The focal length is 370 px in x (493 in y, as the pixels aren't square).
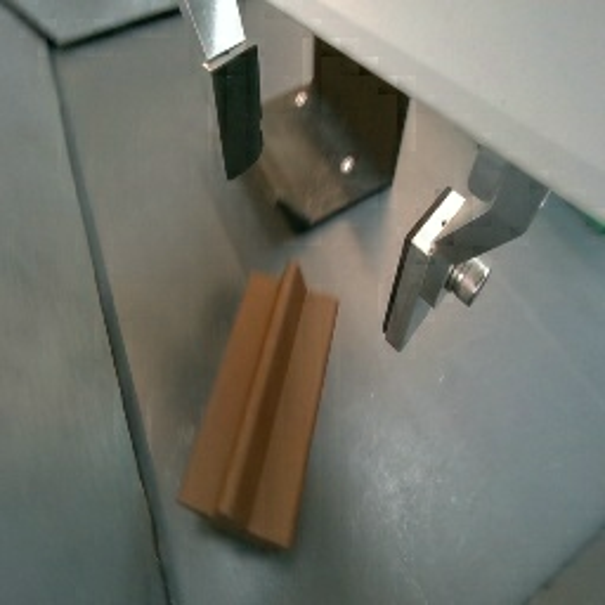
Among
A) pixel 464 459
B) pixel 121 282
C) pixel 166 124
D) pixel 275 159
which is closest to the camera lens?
pixel 464 459

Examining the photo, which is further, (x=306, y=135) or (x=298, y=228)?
(x=306, y=135)

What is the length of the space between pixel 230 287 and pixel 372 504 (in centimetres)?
13.8

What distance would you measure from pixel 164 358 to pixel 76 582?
103mm

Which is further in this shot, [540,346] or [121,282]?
[121,282]

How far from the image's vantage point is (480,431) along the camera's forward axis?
211 mm

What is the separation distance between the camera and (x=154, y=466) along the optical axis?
20.4 cm

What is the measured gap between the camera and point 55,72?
37.2cm

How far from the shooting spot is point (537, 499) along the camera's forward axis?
194 millimetres

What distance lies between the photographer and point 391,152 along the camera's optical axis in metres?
0.275

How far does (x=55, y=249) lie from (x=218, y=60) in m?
0.155

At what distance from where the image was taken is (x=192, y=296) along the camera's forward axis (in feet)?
0.829

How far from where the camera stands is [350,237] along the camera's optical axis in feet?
0.899

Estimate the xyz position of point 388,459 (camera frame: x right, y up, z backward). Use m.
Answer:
(0.052, -0.066, -0.204)

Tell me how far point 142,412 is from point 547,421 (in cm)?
23.7

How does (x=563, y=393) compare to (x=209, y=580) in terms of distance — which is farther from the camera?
(x=563, y=393)

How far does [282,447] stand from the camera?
6.80 inches

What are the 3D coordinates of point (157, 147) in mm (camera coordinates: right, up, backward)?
(-121, 101, -320)

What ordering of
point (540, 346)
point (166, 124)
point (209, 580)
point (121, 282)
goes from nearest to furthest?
point (209, 580), point (540, 346), point (121, 282), point (166, 124)

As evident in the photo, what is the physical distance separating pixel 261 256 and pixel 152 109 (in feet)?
0.566

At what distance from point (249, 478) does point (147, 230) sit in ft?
0.592

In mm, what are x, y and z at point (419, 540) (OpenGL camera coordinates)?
(63, -91, -187)

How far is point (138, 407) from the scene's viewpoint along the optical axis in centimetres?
21.9
